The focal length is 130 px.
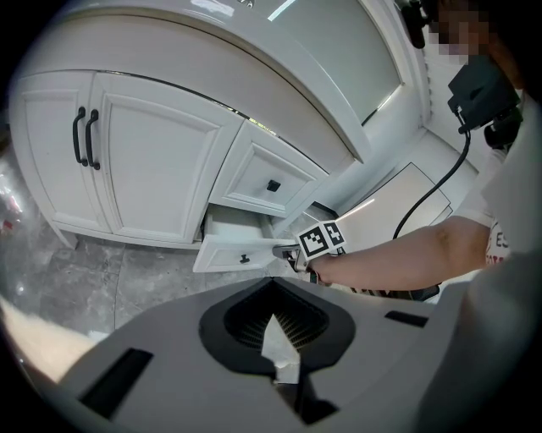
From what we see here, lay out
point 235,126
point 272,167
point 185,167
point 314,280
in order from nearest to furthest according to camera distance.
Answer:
point 235,126, point 185,167, point 314,280, point 272,167

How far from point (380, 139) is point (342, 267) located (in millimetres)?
2415

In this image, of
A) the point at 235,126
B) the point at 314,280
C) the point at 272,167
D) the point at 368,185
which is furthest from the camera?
the point at 368,185

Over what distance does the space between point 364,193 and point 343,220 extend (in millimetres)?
933

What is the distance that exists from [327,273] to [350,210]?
2045 mm

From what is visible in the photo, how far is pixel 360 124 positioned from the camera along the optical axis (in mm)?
225

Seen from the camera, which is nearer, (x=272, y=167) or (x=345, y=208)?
(x=272, y=167)

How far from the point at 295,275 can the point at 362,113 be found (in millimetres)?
2328

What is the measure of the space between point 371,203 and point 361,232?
0.495 m

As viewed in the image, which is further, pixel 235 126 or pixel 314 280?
pixel 314 280

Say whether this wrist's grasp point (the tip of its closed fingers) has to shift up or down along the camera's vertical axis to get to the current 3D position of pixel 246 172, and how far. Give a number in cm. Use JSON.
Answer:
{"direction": "up", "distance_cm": 16.0}

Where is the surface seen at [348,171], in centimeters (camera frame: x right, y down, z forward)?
(125.3, -73.9, 184.6)

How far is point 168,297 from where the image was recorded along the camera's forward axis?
0.415 meters

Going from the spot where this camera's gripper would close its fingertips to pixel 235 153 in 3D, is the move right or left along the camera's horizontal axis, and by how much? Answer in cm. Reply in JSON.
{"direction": "left", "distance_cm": 8.3}

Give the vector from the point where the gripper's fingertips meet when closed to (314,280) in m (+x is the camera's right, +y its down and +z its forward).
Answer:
(0.092, 0.097, 0.163)

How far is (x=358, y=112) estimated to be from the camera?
4.307 ft

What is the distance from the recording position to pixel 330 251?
23.5 cm

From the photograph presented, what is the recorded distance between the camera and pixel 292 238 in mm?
1256

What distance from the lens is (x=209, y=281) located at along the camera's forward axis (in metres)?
0.581

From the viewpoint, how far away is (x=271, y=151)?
0.268 meters

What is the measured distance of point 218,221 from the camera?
0.470 meters

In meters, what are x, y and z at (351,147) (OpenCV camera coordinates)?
(0.218, -0.190, 0.294)

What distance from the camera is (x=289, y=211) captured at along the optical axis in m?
0.475

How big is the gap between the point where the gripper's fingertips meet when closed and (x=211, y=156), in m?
0.255

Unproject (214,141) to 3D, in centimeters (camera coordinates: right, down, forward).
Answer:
(-11.0, -14.5, 21.5)

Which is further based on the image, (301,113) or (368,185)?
(368,185)

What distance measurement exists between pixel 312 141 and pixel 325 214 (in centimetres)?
230.7
